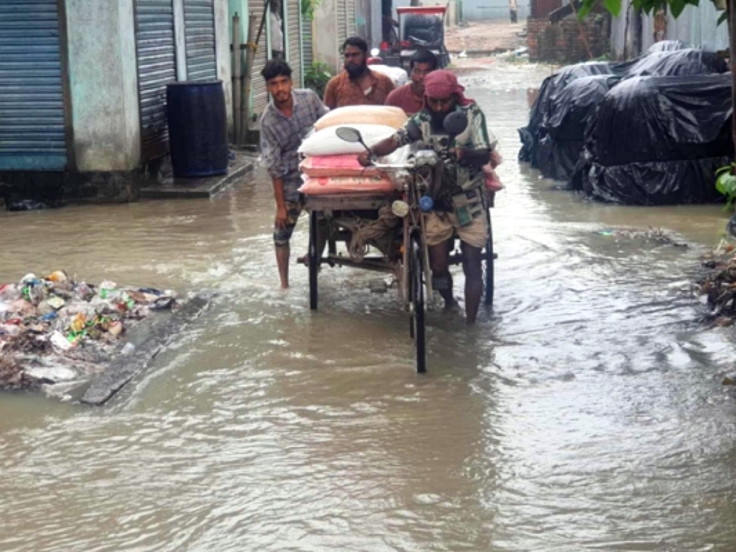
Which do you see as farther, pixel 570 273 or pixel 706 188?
pixel 706 188

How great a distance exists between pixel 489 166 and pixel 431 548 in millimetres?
3656

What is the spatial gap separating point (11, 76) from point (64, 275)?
16.6 ft

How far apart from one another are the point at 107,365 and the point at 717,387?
3358 millimetres

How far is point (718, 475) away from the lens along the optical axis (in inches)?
208

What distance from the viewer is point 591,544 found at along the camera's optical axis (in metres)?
4.65

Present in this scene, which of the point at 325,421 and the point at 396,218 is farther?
the point at 396,218

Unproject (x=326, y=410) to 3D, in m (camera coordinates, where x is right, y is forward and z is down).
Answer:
(-0.21, 6.26, 0.68)

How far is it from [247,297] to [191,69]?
778 centimetres

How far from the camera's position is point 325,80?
2593 cm

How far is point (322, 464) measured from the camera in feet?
18.0

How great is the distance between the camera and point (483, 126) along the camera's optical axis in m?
7.41

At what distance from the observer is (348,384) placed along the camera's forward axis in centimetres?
669

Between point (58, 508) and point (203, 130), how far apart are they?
925 centimetres

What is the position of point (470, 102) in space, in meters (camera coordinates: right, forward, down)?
(0.62, 7.61, -1.06)

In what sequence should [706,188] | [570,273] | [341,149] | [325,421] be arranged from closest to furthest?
[325,421]
[341,149]
[570,273]
[706,188]

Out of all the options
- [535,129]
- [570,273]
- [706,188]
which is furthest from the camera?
[535,129]

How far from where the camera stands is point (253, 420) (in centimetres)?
614

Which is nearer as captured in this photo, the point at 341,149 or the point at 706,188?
the point at 341,149

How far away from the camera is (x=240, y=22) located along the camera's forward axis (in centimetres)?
1895

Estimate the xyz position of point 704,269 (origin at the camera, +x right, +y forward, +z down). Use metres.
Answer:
(2.48, 9.18, -0.05)

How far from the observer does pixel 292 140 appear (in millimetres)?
8596

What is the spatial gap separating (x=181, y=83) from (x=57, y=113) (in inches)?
60.6
